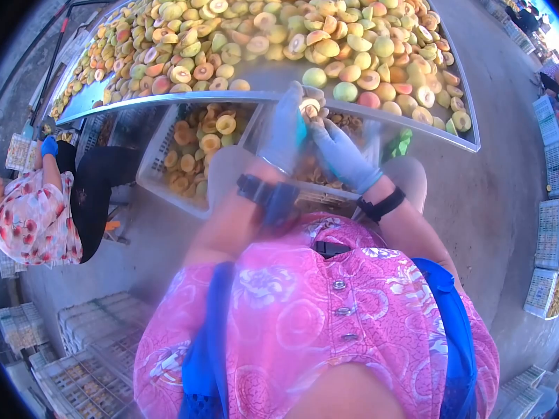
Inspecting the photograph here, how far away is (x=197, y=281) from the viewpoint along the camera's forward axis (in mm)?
214

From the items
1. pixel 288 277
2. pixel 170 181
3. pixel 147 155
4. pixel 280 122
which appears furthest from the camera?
pixel 170 181

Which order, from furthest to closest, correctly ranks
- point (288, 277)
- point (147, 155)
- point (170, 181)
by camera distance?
1. point (170, 181)
2. point (147, 155)
3. point (288, 277)

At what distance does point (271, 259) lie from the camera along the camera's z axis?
0.237 metres

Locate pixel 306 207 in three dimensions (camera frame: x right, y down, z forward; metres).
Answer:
(0.102, -0.006, 0.814)

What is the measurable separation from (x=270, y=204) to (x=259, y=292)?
161mm

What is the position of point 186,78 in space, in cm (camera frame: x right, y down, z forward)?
(-26.1, -35.6, 46.7)

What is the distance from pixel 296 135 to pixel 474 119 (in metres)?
0.545

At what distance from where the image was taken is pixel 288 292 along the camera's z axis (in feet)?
0.628

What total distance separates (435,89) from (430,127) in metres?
0.158

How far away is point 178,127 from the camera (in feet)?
2.406

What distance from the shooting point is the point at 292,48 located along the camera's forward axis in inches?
17.64

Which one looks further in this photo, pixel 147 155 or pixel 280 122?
pixel 147 155

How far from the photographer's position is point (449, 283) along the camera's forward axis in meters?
0.188

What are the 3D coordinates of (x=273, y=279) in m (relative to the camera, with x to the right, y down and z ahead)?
(-0.006, 0.068, 0.202)

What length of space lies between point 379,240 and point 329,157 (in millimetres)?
162

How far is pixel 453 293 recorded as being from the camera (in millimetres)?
176

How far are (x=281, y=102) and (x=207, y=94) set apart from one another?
0.252 meters

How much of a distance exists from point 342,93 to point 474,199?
2.878 ft

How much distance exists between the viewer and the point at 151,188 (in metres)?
0.645

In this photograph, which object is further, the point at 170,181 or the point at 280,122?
the point at 170,181

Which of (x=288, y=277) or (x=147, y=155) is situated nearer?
(x=288, y=277)

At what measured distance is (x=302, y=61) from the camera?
0.493 metres
